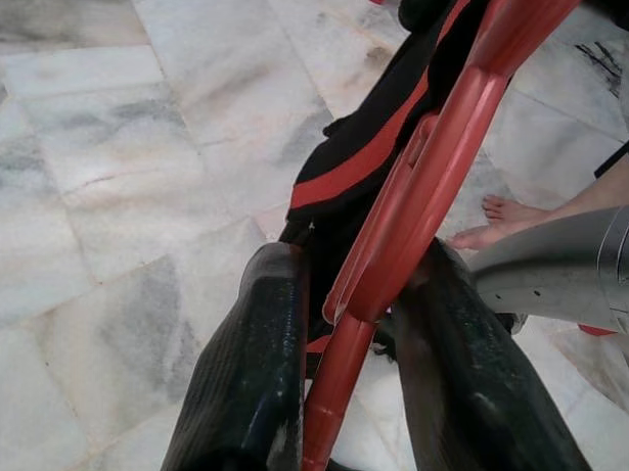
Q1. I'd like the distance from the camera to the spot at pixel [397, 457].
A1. 71.8 cm

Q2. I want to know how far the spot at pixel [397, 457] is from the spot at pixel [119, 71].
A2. 97.2 cm

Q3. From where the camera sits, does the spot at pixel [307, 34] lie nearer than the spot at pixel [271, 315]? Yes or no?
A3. No

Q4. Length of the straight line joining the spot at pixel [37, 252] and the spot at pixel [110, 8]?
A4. 61.3 cm

